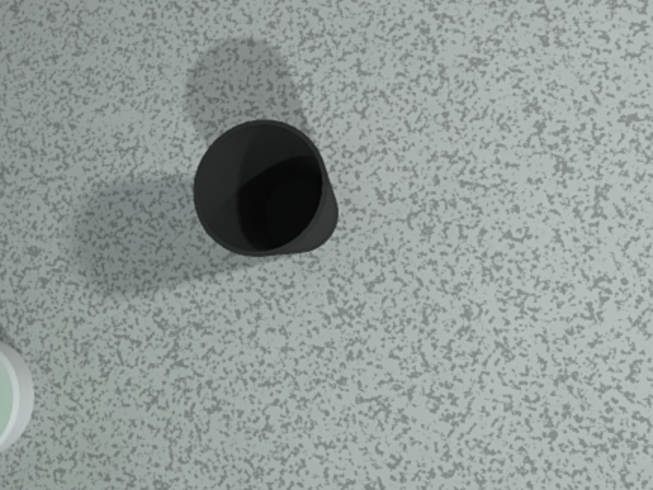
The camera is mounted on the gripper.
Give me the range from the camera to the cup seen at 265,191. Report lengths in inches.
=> 18.4 in
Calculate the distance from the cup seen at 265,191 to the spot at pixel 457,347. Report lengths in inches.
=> 6.9 in
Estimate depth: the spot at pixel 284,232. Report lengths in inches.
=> 18.5 in
